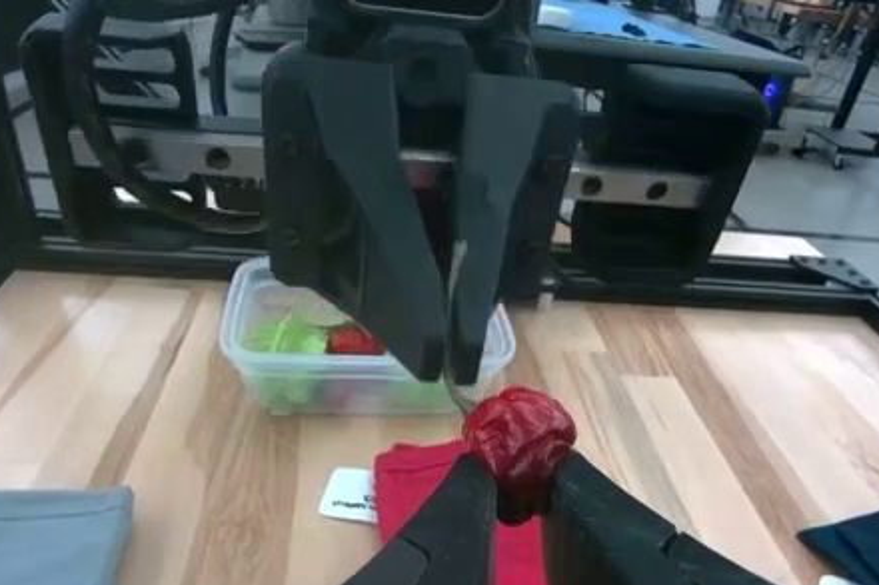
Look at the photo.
[request] How wide is the small white card near 346,502, for grasping purposes?
[A] 14 millimeters
[B] 7 millimeters
[C] 3 millimeters
[D] 28 millimeters
[reply] [D]
[request] How far back from the lens is the small white card near 346,502?
[A] 163 millimeters
[B] 343 millimeters
[reply] [B]
